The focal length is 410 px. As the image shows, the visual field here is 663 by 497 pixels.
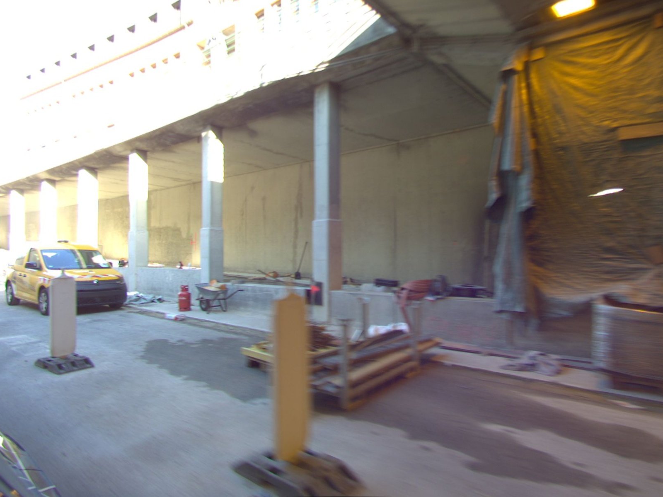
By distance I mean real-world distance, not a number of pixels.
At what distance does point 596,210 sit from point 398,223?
764cm

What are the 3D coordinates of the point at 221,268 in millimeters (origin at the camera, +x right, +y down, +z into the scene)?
(-2908, 518, 11035)

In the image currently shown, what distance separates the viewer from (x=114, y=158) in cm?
1456

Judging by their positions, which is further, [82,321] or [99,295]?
[99,295]

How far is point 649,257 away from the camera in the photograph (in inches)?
188

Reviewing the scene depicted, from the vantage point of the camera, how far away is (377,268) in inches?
519

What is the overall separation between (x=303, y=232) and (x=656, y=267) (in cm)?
1167

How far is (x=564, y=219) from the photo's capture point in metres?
5.38

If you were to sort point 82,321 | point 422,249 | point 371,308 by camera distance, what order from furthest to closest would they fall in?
point 422,249
point 82,321
point 371,308

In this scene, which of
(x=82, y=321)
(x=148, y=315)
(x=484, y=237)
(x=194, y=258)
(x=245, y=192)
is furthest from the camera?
(x=194, y=258)

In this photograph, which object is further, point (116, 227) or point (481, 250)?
point (116, 227)

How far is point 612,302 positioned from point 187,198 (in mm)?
18978

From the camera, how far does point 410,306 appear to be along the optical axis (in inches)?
264

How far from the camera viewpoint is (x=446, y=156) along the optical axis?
1169 cm

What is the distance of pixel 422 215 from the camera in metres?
12.2

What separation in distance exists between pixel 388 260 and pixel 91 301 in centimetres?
812

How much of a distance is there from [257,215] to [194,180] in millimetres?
4344

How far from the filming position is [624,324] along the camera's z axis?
16.1 feet

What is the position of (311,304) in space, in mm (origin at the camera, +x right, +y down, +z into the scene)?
(-406, 1096, 8376)

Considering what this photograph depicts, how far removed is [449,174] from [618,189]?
668 centimetres

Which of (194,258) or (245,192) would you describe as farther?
(194,258)

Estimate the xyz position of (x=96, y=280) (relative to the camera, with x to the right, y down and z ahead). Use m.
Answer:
(-5.75, 0.76, 10.26)

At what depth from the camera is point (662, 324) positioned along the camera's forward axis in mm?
3827
